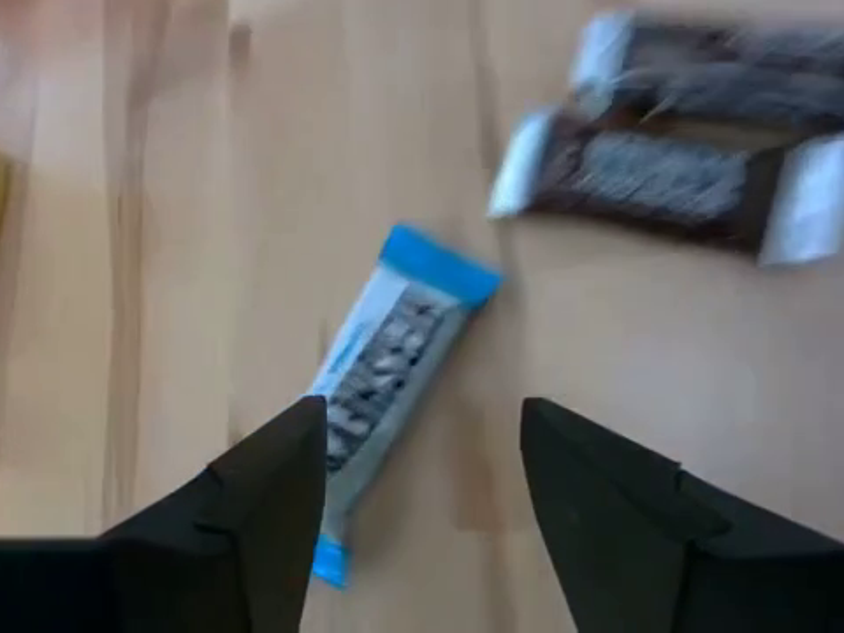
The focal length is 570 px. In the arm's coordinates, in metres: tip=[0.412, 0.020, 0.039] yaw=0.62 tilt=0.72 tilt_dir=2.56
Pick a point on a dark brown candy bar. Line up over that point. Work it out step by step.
Dark brown candy bar: pixel (746, 190)
Where the gripper would land: (462, 443)
Offset right in the picture ~ 0.071 m
Offset up in the picture ~ 0.053 m
Picture right, in the arm's axes = (cos(yaw), sin(yaw)) = (cos(0.62), sin(0.62)) = (0.814, 0.581)
Picture up, in the arm's axes = (-sin(yaw), cos(yaw)) = (-0.581, 0.814)
Move = offset right * picture right + offset up * picture up = 0.071 * (0.814, 0.581) + 0.053 * (-0.581, 0.814) = (0.027, 0.084) m
New position = tip + move = (0.412, 0.020) + (0.027, 0.084) = (0.439, 0.104) m
Length of the move = sqrt(0.027**2 + 0.084**2) = 0.088 m
Already lined up (within 0.02 m)? 0.088 >= 0.02, so no
